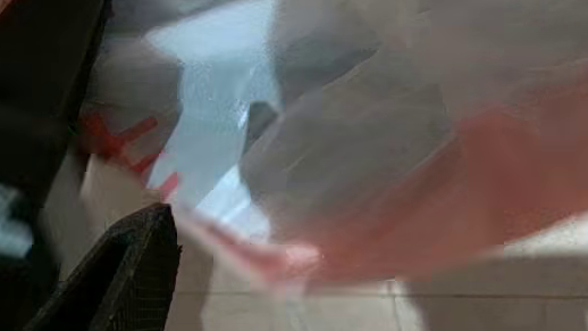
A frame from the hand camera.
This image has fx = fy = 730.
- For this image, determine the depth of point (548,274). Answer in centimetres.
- ~48.0cm
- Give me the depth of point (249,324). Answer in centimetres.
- ~62.6cm
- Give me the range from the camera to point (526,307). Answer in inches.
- ~19.5in
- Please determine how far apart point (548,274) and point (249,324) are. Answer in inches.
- ~10.4in
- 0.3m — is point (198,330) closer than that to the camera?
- Nope
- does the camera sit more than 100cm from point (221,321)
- Nope
